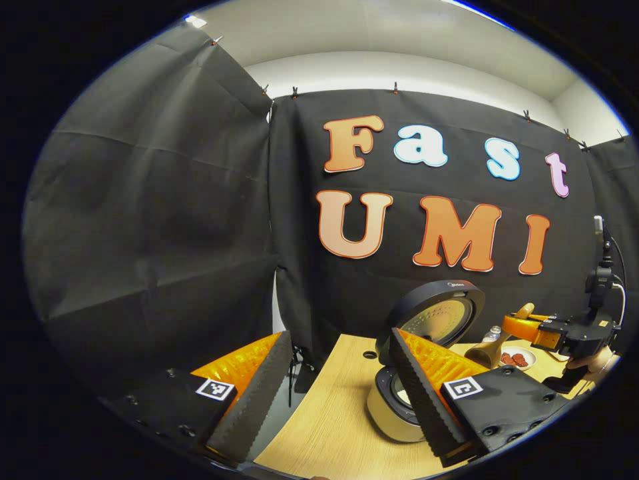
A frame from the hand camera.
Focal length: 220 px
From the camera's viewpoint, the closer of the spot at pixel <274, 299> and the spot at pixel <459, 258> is the spot at pixel <459, 258>.
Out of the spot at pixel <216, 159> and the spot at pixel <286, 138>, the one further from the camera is the spot at pixel <286, 138>.
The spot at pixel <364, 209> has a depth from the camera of 85 centimetres.
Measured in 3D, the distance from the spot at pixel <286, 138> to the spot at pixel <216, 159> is 47 centimetres.
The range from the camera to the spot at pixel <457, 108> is 64 centimetres.
